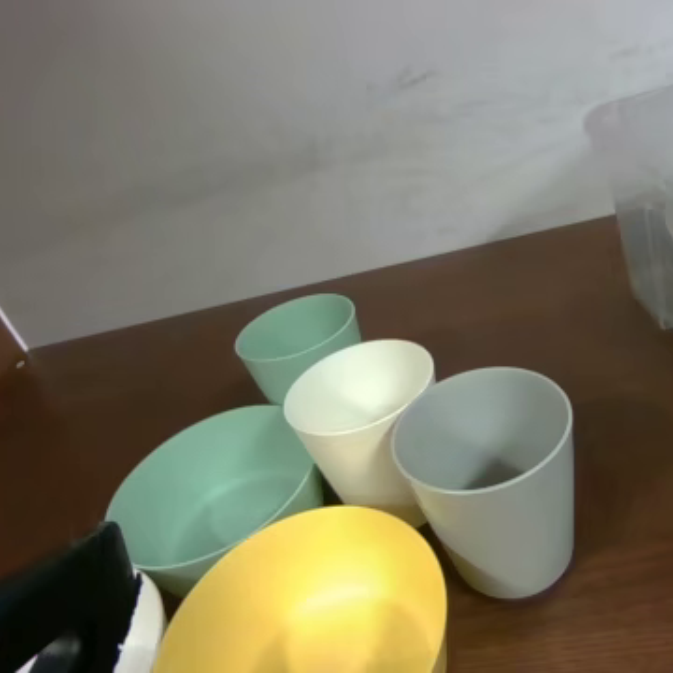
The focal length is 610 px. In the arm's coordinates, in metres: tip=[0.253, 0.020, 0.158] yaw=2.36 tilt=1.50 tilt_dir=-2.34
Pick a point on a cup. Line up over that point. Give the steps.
Cup: pixel (483, 438)
Where the gripper would land: below the picture
Offset right in the picture ≈ -0.001 m
Offset up in the picture ≈ 0.165 m
Picture right, in the arm's axes = (cos(yaw), sin(yaw)) = (cos(2.36), sin(2.36)) = (-0.710, 0.704)
Picture up, in the arm's axes = (-sin(yaw), cos(yaw)) = (-0.704, -0.710)
Move = offset right * picture right + offset up * picture up = -0.001 * (-0.710, 0.704) + 0.165 * (-0.704, -0.710) = (-0.115, -0.118) m
Target = tip + move = (0.253, 0.020) + (-0.115, -0.118) = (0.138, -0.098) m
Distance to move = sqrt((-0.115)^2 + (-0.118)^2) = 0.165 m
Lined up to begin with (within 0.02 m)? 0.165 >= 0.02, so no
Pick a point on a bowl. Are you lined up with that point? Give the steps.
Bowl: pixel (320, 599)
Where the gripper would land: below the picture
Offset right in the picture ≈ -0.094 m
Offset up in the picture ≈ 0.123 m
Picture right, in the arm's axes = (cos(yaw), sin(yaw)) = (cos(2.36), sin(2.36)) = (-0.710, 0.704)
Picture up, in the arm's axes = (-sin(yaw), cos(yaw)) = (-0.704, -0.710)
Move = offset right * picture right + offset up * picture up = -0.094 * (-0.710, 0.704) + 0.123 * (-0.704, -0.710) = (-0.020, -0.154) m
Target = tip + move = (0.253, 0.020) + (-0.020, -0.154) = (0.233, -0.134) m
Distance to move = sqrt((-0.020)^2 + (-0.154)^2) = 0.155 m
Lined up (within 0.02 m)? 0.155 >= 0.02, so no
